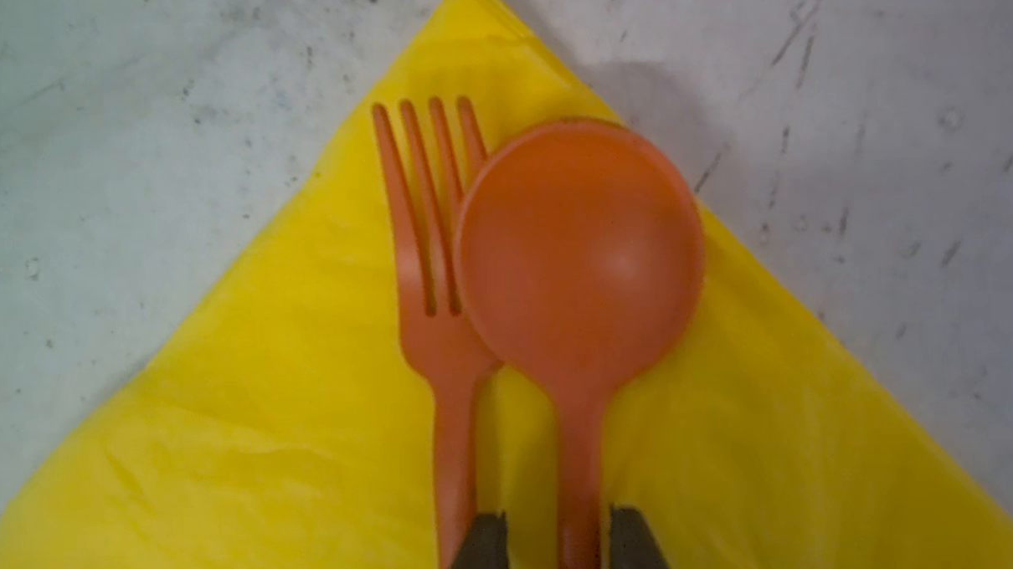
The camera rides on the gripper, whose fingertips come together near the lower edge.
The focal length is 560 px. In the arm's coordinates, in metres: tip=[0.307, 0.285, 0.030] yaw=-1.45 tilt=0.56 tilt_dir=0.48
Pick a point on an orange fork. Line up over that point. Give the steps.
Orange fork: pixel (429, 218)
Spot straight below the gripper: (546, 530)
Error right in the picture ≈ -0.020 m
Error up in the picture ≈ 0.051 m
Picture right, in the arm's axes = (cos(yaw), sin(yaw)) = (cos(-1.45), sin(-1.45)) = (0.121, -0.993)
Picture up, in the arm's axes = (-sin(yaw), cos(yaw)) = (0.993, 0.121)
Move = error right × picture right + error up × picture up = -0.020 × (0.121, -0.993) + 0.051 × (0.993, 0.121) = (0.048, 0.026) m
Goal = tip + move = (0.307, 0.285) + (0.048, 0.026) = (0.355, 0.311) m
Length of the move = √(0.048² + 0.026²) = 0.055 m
Lined up before the move (within 0.02 m)? 0.055 ≥ 0.02, so no
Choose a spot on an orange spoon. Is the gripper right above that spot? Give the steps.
Orange spoon: pixel (581, 252)
Spot straight below the gripper: (546, 530)
Error right in the picture ≈ 0.009 m
Error up in the picture ≈ 0.045 m
Picture right, in the arm's axes = (cos(yaw), sin(yaw)) = (cos(-1.45), sin(-1.45)) = (0.121, -0.993)
Picture up, in the arm's axes = (-sin(yaw), cos(yaw)) = (0.993, 0.121)
Move = error right × picture right + error up × picture up = 0.009 × (0.121, -0.993) + 0.045 × (0.993, 0.121) = (0.046, -0.003) m
Goal = tip + move = (0.307, 0.285) + (0.046, -0.003) = (0.353, 0.282) m
Length of the move = √(0.046² + (-0.003)²) = 0.046 m
Lined up (within 0.02 m)? 0.046 ≥ 0.02, so no
